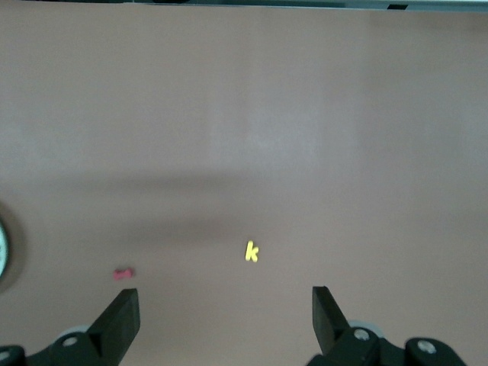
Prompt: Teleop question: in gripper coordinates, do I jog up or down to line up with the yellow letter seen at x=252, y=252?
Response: down

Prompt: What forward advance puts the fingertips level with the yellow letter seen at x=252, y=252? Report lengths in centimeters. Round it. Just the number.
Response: 35

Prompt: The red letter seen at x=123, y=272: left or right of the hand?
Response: left

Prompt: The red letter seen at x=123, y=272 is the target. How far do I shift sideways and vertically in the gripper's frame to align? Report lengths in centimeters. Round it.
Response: left: 20 and down: 14

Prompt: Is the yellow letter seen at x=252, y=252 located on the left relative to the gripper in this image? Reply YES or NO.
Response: NO

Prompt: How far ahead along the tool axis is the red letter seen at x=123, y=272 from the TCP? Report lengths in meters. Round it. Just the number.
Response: 0.34

